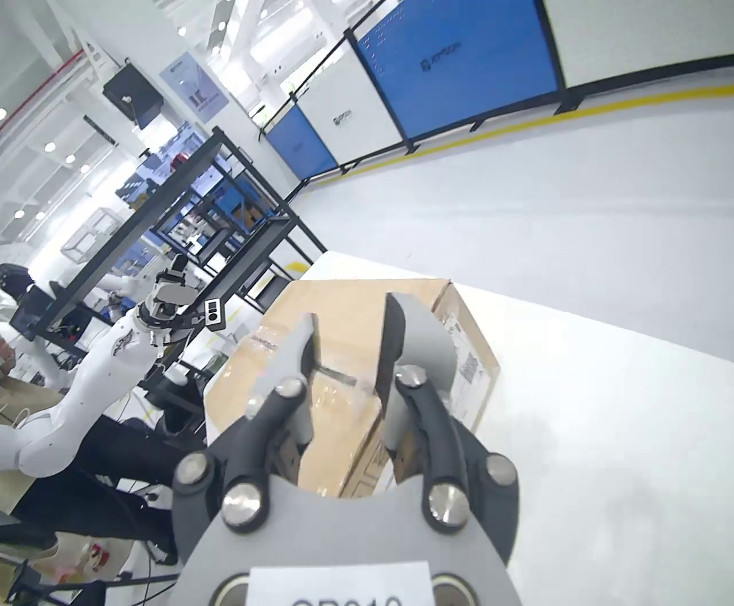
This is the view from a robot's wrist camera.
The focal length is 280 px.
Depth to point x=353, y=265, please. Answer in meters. Roughly 0.73 m.
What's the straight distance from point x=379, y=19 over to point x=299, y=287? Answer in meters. Roughly 2.72 m.
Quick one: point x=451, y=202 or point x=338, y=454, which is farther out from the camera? Point x=451, y=202.
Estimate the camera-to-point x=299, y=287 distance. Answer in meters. Roughly 0.43 m.
